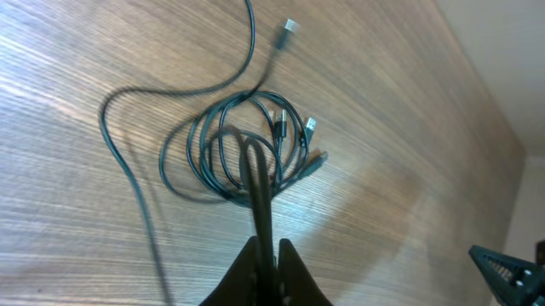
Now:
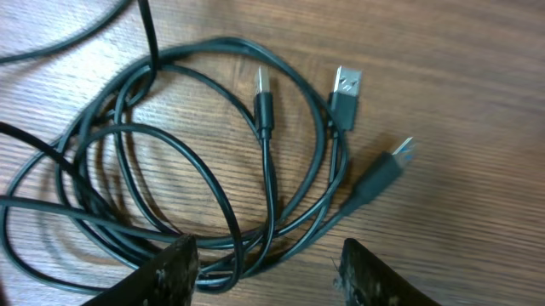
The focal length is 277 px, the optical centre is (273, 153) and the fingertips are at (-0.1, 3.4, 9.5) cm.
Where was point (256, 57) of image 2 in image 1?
[283, 105]
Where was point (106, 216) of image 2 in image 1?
[209, 168]
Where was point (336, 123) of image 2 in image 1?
[305, 140]
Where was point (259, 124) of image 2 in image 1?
[279, 134]
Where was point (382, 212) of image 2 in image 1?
[310, 182]
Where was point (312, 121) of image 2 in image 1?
[293, 138]
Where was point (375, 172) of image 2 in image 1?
[312, 164]
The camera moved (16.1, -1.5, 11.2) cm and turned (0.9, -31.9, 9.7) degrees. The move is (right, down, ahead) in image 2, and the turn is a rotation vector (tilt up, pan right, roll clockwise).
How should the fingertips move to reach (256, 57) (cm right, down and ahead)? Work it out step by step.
In image 1: (283, 105)
Lens distortion: small
Without the rotation = (283, 105) rotated by (-0.9, 31.9, -9.7) degrees = (448, 85)
Shift in x = 448 - 256 = 192 px
Pixels from centre = 448 - 273 = 175 px
Depth = (focal length * move right - pixels from centre * move ahead) / shift = (277 * 16.1 - 175 * 11.2) / 192 = (4459.7 - 1960) / 192 = 2499.7 / 192 = 13.0 cm
Right of the camera = (x - centre x) * depth / focal length = (256 - 273) * 13.0 / 277 = -0.8 cm
Down from the camera = (y - centre y) * depth / focal length = (57 - 153) * 13.0 / 277 = -4.5 cm
From the fingertips = (right, down, depth) - fingertips = (-0.8, -4.5, 13.0) - (-0.1, 3.4, 9.5) = (-0.7, -7.9, 3.5) cm
Between the fingers? no
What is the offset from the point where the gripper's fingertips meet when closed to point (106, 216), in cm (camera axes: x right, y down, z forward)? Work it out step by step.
In image 1: (209, 168)
Lens distortion: small
Without the rotation = (209, 168) rotated by (-0.9, 31.9, -9.7) degrees = (371, 170)
Shift in x = 371 - 106 = 265 px
Pixels from centre = 371 - 273 = 98 px
Depth = (focal length * move right - pixels from centre * move ahead) / shift = (277 * 16.1 - 98 * 11.2) / 265 = (4459.7 - 1097.6) / 265 = 3362.1 / 265 = 12.7 cm
Right of the camera = (x - centre x) * depth / focal length = (106 - 273) * 12.7 / 277 = -7.7 cm
Down from the camera = (y - centre y) * depth / focal length = (216 - 153) * 12.7 / 277 = 2.9 cm
From the fingertips = (right, down, depth) - fingertips = (-7.7, 2.9, 12.7) - (-0.1, 3.4, 9.5) = (-7.6, -0.5, 3.2) cm
Between the fingers? no
